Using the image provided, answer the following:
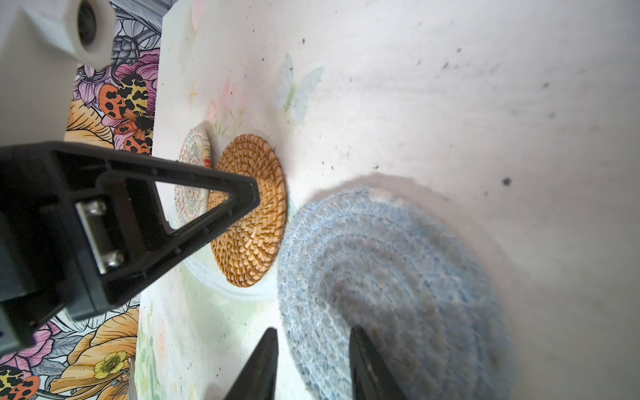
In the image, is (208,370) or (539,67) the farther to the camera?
(208,370)

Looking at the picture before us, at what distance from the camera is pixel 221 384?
0.205m

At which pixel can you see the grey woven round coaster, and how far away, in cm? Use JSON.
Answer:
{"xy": [398, 273], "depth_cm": 8.7}

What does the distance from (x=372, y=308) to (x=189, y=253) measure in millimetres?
94

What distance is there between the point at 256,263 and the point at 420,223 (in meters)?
0.115

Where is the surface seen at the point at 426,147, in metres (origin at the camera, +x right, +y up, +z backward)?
(0.043, 0.023, -0.086)

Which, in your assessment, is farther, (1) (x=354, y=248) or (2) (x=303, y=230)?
(2) (x=303, y=230)

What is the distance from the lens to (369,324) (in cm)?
9.5

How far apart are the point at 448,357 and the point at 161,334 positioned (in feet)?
1.394

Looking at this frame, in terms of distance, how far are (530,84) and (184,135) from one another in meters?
0.329

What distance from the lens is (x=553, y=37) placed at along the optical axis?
64mm

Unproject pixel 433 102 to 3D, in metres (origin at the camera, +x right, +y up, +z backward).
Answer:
(0.045, 0.038, -0.085)

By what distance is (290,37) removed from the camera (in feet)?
0.475

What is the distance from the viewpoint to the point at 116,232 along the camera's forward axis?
101 mm

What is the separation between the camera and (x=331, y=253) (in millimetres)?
110

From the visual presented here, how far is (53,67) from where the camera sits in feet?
0.345

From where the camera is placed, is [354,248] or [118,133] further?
[118,133]

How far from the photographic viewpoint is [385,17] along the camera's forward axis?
9.9 centimetres

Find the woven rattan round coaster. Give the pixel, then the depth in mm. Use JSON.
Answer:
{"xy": [251, 222], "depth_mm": 164}

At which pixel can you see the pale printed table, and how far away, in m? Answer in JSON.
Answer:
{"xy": [450, 86], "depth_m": 0.081}
